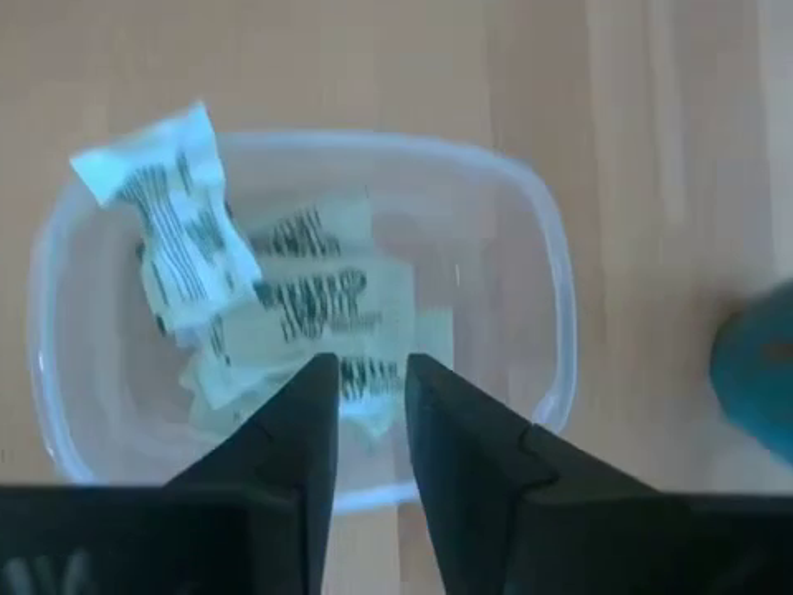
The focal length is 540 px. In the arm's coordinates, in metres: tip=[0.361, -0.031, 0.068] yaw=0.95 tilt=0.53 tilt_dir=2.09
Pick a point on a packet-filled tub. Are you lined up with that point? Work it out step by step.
Packet-filled tub: pixel (544, 248)
Where the gripper would land: (297, 376)
Gap right in the image ≈ 0.098 m
Gap up in the image ≈ 0.049 m
Image right, in the arm's axes = (cos(yaw), sin(yaw)) = (cos(0.95), sin(0.95)) = (0.582, 0.813)
Image up, in the arm's axes = (-sin(yaw), cos(yaw)) = (-0.813, 0.582)
Move = gap right × image right + gap up × image up = 0.098 × (0.582, 0.813) + 0.049 × (-0.813, 0.582) = (0.017, 0.108) m
New position = tip + move = (0.361, -0.031) + (0.017, 0.108) = (0.378, 0.077) m
Length of the move = √(0.017² + 0.108²) = 0.109 m
Lined up (within 0.02 m)? 0.109 ≥ 0.02, so no
